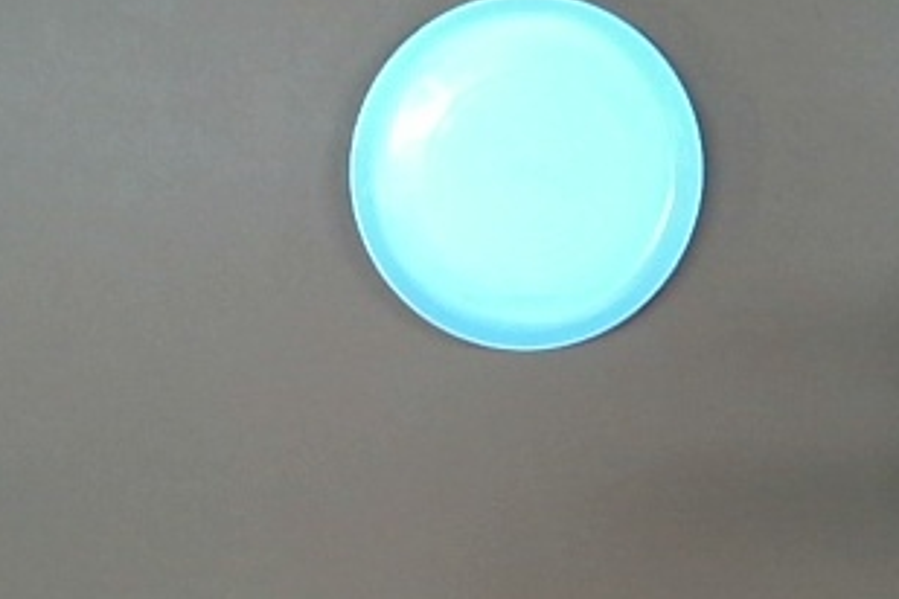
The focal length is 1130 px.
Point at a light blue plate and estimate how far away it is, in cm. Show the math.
Position in the image: (528, 161)
Edges: (350, 173), (702, 173)
Size in pixels = 702 - 350 = 352 px
Actual size: about 18.5 cm
Distance = focal length * actual size / size in pixels = 1130 * 18.5 / 352 = 59.4 cm
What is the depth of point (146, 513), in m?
0.651
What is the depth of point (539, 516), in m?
0.640
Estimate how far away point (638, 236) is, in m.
0.601
